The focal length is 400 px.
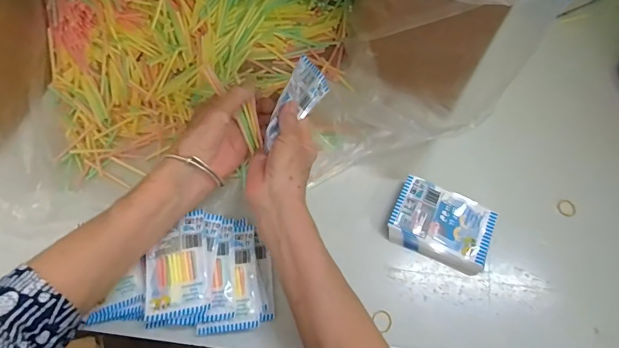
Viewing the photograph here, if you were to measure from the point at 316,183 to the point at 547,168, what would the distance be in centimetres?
41.8

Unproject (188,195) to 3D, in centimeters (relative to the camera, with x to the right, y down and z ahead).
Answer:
(-11.6, 2.0, 38.0)

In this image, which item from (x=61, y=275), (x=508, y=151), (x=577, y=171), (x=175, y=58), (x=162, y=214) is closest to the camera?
(x=61, y=275)

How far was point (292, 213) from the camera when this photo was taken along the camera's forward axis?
35.6 centimetres

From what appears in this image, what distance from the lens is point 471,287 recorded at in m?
0.433

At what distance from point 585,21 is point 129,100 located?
0.638 metres

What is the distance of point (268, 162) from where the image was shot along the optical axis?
37.3cm

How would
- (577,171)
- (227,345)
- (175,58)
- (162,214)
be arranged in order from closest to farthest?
1. (162,214)
2. (227,345)
3. (175,58)
4. (577,171)

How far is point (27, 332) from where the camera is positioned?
1.018 ft

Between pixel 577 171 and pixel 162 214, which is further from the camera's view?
pixel 577 171

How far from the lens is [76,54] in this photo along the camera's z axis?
1.599ft

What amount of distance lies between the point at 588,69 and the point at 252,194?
1.759 ft

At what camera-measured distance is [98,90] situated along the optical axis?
491 millimetres

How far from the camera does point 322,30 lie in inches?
20.38

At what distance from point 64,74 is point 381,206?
42.2 cm

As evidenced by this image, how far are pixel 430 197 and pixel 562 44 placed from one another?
363 mm

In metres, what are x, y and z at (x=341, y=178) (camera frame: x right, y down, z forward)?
(0.039, 0.005, 0.478)

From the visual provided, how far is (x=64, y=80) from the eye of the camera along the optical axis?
0.489 m

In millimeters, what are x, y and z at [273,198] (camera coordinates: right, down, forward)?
(-33, 22, 360)

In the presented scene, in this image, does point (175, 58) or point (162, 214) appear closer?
point (162, 214)

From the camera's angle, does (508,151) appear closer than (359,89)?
No

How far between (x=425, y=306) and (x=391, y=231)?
8.6cm

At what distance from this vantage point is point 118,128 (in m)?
0.489
